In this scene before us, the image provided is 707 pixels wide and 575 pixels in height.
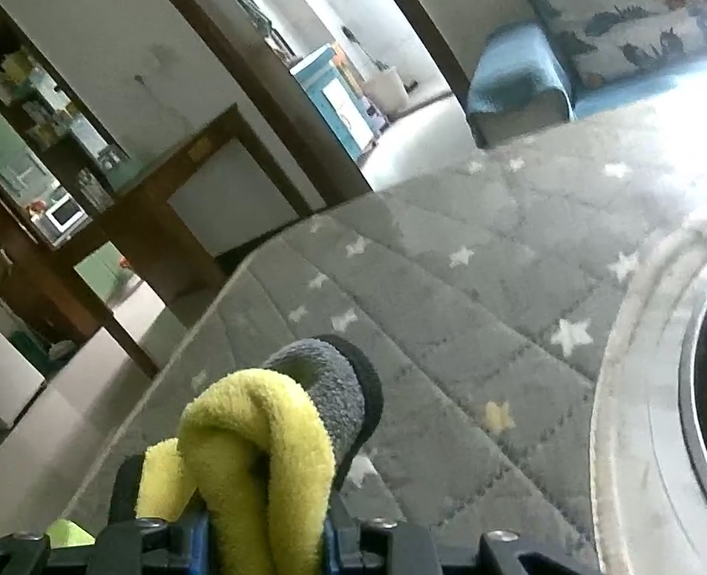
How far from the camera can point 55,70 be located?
94.51 inches

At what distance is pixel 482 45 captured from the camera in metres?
1.81

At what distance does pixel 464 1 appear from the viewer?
68.25 inches

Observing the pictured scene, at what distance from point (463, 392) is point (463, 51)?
1.85 m

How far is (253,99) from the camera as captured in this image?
225.7 cm

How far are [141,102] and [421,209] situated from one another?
2.34 meters

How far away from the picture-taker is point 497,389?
0.27 metres

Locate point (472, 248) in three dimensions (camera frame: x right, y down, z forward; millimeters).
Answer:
(86, -29, 390)

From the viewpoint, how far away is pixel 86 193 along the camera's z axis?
214.5cm

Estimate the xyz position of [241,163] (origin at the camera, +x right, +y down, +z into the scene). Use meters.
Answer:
(-0.490, -0.568, 2.429)

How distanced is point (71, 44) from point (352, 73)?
1.96m

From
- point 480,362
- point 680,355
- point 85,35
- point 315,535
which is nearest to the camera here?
point 315,535

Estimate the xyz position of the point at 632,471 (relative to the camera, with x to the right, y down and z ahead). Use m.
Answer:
(0.112, 0.066, 0.188)

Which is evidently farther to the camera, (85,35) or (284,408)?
(85,35)

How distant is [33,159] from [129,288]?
3.958 feet

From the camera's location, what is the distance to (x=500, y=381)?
269 mm

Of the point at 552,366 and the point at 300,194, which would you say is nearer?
the point at 552,366

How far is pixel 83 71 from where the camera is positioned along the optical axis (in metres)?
2.36

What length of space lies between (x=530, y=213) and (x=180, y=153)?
1.76 m

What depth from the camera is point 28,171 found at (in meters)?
3.41

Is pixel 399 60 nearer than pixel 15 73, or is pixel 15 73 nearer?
pixel 15 73

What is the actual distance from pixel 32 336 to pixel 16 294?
34.6 cm

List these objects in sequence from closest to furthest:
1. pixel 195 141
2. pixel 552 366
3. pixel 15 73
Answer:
pixel 552 366 < pixel 195 141 < pixel 15 73
